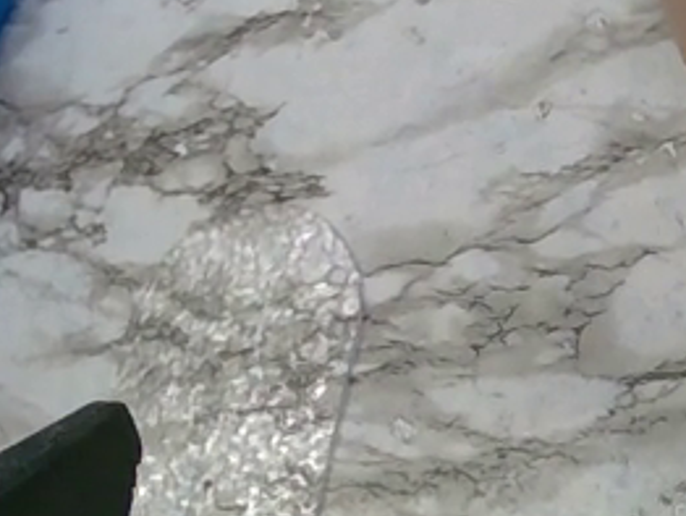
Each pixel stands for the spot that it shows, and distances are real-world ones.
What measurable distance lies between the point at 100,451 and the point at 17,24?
0.519m

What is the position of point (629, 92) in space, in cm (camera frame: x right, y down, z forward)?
(11.7, -6.7, 41.1)

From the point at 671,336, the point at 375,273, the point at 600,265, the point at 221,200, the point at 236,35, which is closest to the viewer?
the point at 671,336

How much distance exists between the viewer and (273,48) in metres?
0.512

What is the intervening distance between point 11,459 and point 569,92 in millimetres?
342

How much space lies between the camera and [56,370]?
50.2cm

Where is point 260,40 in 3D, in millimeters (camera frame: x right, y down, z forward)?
(-39, -106, 517)

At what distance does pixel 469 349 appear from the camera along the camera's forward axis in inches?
15.89

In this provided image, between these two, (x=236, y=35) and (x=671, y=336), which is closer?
(x=671, y=336)

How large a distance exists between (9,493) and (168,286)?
37.8cm

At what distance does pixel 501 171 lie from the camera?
42.6 centimetres

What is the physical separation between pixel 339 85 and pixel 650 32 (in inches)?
5.72

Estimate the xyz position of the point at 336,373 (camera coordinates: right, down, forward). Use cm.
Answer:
(-0.2, 4.8, 42.8)

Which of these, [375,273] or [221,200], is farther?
[221,200]

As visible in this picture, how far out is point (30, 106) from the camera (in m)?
0.580

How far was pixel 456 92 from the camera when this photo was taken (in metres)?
0.452

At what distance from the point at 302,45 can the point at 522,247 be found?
0.163 m

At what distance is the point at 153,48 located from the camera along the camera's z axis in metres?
0.552

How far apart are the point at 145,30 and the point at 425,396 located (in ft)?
0.878

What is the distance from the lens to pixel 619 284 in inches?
15.09

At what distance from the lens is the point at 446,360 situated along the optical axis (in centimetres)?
40.7

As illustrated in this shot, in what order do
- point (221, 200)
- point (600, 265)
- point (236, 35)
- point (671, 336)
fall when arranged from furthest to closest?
1. point (236, 35)
2. point (221, 200)
3. point (600, 265)
4. point (671, 336)

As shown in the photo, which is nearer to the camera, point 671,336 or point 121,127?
point 671,336
